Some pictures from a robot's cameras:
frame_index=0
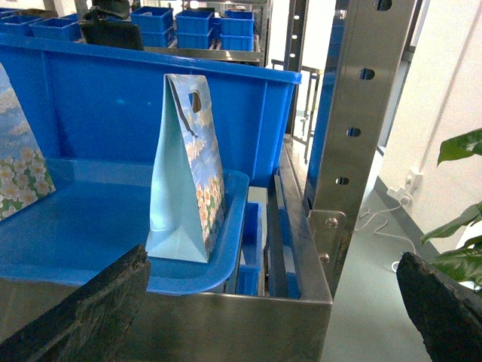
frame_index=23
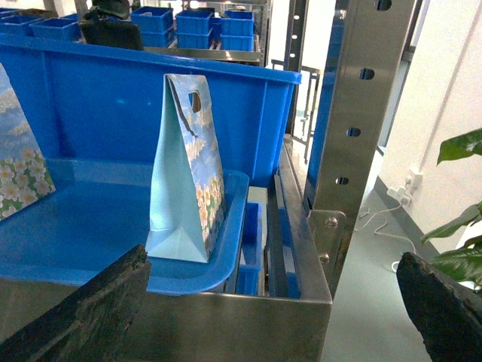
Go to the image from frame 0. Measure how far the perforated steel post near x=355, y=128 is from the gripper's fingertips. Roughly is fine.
8 inches.
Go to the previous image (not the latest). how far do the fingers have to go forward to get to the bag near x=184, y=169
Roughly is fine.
5 inches.
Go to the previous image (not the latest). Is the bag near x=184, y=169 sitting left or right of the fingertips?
Left.
